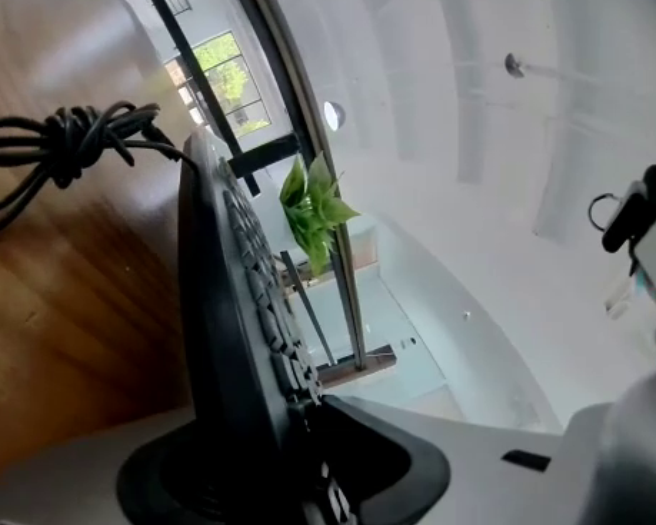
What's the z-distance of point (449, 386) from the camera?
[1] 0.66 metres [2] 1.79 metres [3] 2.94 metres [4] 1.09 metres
3
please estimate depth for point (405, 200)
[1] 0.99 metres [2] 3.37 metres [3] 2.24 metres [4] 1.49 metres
2
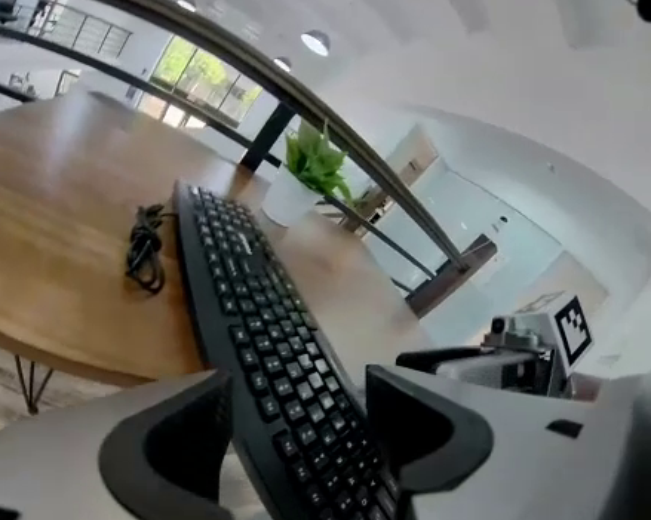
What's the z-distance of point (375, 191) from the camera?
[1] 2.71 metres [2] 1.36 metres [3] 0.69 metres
1
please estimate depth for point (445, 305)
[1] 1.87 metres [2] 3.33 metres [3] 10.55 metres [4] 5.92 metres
2
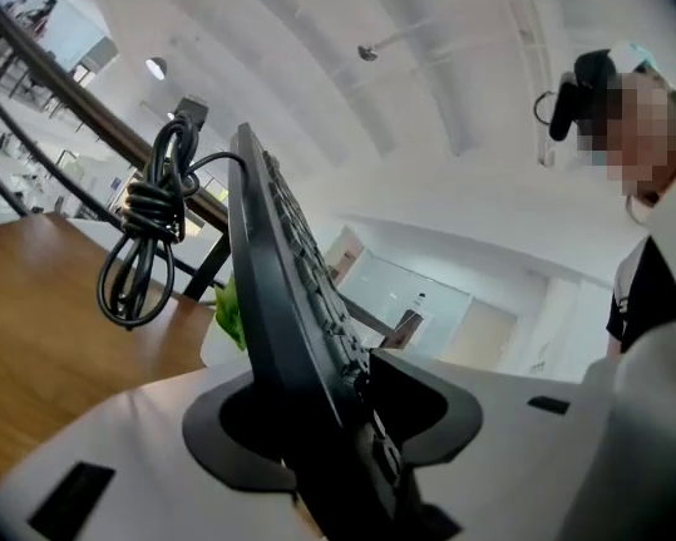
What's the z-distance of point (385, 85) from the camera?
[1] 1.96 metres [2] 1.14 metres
1
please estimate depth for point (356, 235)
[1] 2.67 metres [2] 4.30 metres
2
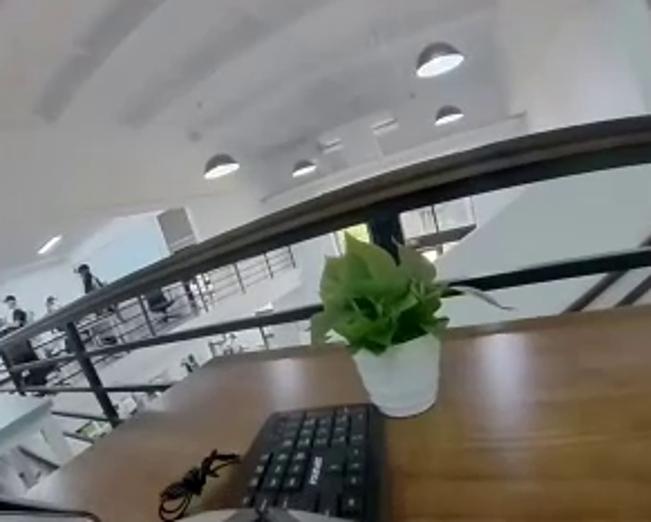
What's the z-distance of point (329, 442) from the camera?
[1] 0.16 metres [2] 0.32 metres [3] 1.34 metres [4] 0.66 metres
2
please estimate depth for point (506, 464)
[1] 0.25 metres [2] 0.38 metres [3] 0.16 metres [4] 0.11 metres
1
